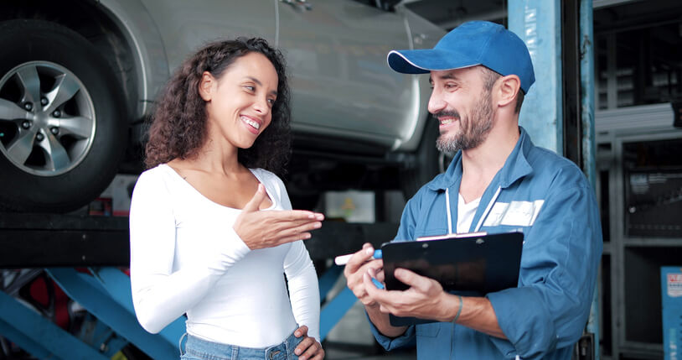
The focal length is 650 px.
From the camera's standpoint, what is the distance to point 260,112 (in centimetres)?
175

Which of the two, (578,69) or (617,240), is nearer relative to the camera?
(578,69)

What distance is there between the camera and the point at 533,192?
1.44 meters

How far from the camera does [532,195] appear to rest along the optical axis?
144 centimetres

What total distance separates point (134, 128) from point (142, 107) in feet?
0.41

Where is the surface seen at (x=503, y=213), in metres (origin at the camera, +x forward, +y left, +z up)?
(1.46, -0.37, -0.08)

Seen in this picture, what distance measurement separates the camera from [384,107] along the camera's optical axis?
4.07 metres

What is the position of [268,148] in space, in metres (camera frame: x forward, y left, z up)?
(1.98, 0.22, 0.10)

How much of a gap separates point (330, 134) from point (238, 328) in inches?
89.9

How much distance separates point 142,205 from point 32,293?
3.61 meters

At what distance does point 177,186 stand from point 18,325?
187 centimetres

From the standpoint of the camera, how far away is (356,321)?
7547mm

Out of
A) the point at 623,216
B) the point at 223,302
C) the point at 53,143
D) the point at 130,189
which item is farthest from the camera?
the point at 623,216

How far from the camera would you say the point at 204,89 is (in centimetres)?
180

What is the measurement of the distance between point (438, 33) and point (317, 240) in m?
2.14

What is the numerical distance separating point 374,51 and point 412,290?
289 cm

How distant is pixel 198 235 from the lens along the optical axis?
1.55 meters

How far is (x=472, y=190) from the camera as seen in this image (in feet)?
5.36

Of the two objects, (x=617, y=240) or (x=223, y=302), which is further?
(x=617, y=240)

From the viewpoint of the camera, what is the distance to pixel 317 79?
3535mm

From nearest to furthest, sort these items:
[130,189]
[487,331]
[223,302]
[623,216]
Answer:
[487,331]
[223,302]
[130,189]
[623,216]

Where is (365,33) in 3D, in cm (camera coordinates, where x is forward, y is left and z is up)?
(390, -15, 89)

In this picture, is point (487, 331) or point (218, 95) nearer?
point (487, 331)
